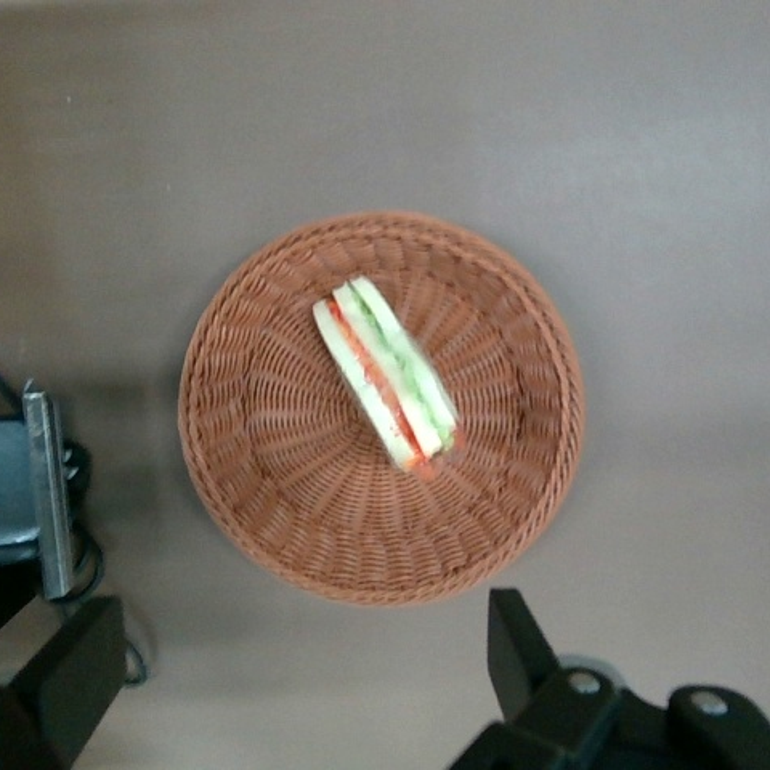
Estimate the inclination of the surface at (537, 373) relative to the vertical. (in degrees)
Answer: roughly 26°
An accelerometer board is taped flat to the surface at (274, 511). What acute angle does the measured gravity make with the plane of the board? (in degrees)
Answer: roughly 35°
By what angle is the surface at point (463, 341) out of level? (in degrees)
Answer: roughly 8°
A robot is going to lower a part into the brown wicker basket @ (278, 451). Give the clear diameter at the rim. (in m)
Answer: roughly 0.273 m
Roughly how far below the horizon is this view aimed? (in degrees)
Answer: roughly 79°
